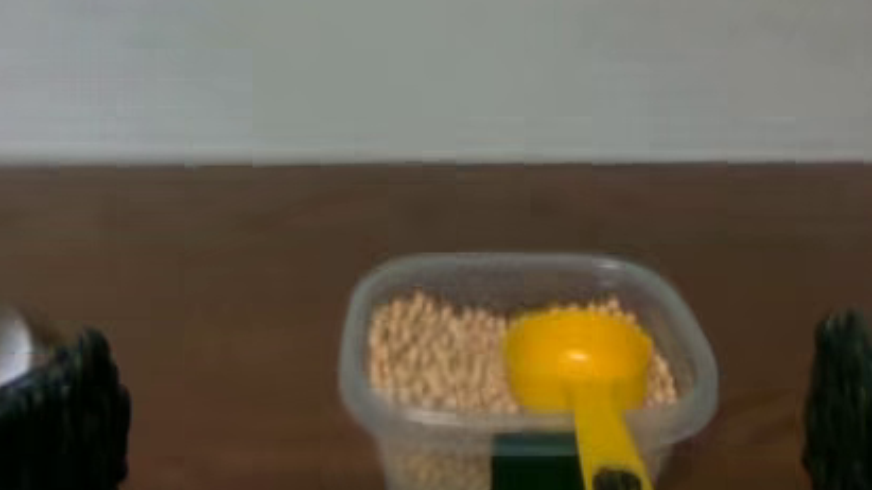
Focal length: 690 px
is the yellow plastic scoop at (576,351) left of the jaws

no

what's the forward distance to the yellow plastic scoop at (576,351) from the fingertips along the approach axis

roughly 172 millimeters

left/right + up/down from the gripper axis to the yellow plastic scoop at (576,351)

right: 55 millimeters, then down: 136 millimeters

